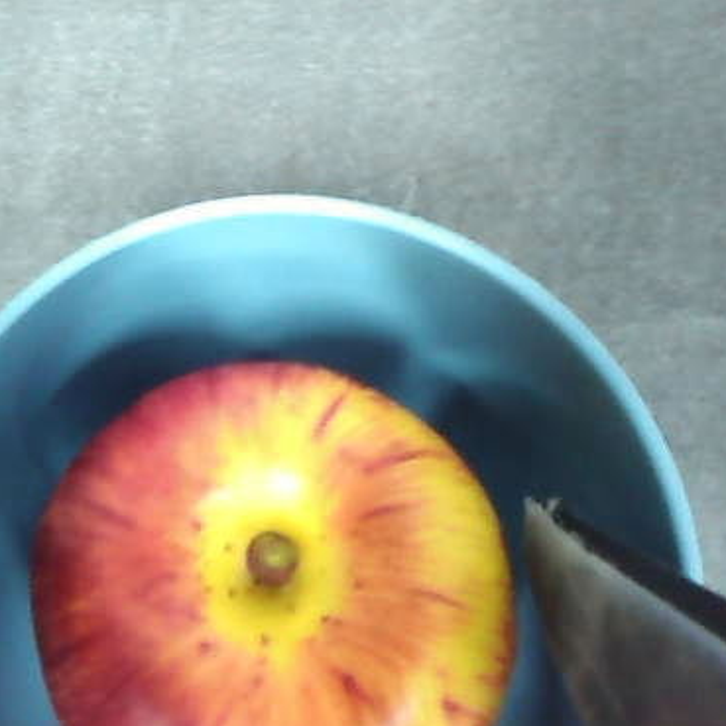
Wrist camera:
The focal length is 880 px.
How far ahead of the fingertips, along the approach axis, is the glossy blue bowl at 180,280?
0.036 m
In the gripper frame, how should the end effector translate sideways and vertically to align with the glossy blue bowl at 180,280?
left 0.009 m; up 0.028 m
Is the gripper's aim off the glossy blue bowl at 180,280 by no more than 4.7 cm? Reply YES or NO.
YES
